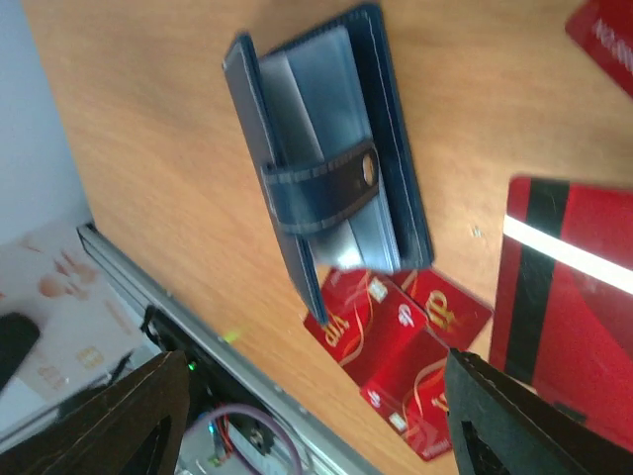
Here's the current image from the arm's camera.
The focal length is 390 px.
- If this photo were flipped horizontally, which side would the red VIP card at pixel 600,27 be on, right or left?
= left
- If a cloth were dragged sideways across the view toward the left, which would be the final one it met, the red VIP card at pixel 600,27 or the wallet at pixel 317,101?
= the wallet
